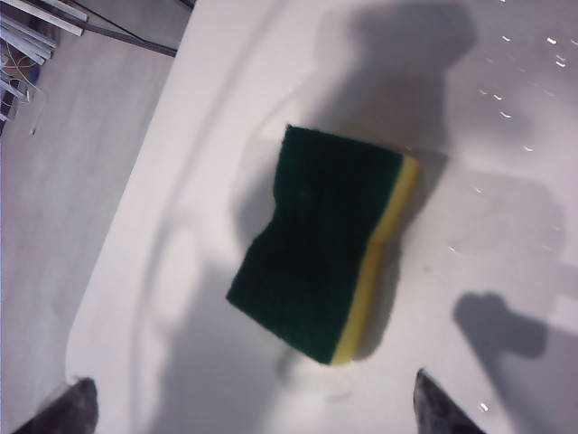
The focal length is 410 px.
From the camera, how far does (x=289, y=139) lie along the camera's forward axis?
22.3 centimetres

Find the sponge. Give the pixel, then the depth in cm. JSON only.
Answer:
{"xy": [321, 240], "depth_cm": 20.1}

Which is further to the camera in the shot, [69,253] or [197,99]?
[69,253]

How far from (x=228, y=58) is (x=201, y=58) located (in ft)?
0.107

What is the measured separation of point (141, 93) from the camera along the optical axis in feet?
5.691

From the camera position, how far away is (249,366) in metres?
0.247

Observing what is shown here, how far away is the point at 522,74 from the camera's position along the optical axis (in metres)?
0.179

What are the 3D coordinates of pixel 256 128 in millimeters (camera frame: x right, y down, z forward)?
(-26, -59, 277)

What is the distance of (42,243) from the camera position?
211.0 cm

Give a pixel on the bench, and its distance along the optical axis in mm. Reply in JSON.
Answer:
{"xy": [162, 271], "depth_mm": 316}

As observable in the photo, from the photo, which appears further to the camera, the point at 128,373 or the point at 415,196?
the point at 128,373

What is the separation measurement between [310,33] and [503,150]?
144 millimetres

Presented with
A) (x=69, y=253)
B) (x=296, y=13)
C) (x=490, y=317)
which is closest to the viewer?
(x=490, y=317)

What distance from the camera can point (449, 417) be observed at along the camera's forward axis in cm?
8.2

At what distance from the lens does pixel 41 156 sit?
2.277 meters

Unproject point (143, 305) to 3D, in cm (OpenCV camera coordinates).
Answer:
(-11.8, 7.0, 32.3)

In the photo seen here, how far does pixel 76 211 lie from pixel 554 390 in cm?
211.1

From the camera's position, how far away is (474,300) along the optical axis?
0.176m

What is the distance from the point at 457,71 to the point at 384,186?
67mm
